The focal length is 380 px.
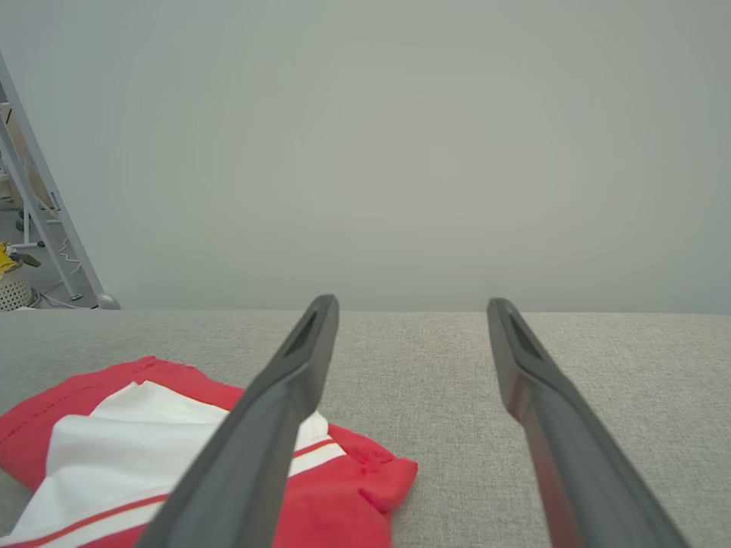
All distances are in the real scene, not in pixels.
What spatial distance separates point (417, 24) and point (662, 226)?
426 millimetres

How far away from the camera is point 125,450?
7.72 inches

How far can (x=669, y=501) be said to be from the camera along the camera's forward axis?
18.3cm

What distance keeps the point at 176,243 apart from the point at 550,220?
62.6cm

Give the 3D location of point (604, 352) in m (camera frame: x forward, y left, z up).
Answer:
(0.305, -0.208, -0.069)

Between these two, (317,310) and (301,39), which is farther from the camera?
(301,39)

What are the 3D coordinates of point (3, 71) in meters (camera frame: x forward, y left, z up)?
(0.611, 0.579, 0.325)

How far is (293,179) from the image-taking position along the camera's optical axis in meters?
0.578

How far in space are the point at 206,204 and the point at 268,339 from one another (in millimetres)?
362

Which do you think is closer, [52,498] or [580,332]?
[52,498]

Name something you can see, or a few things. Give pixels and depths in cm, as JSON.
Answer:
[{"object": "plain pale wall", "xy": [408, 151], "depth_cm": 51.6}, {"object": "white basket", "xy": [9, 294], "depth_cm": 128.0}]

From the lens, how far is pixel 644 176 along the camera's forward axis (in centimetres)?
45.9

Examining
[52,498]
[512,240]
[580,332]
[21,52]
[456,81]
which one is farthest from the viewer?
[21,52]

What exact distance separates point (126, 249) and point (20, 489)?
572 mm

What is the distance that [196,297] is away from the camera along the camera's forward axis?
738mm

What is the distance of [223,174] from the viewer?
0.602m

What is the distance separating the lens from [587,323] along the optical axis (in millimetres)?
354

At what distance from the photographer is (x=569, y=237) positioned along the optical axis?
51.7 centimetres
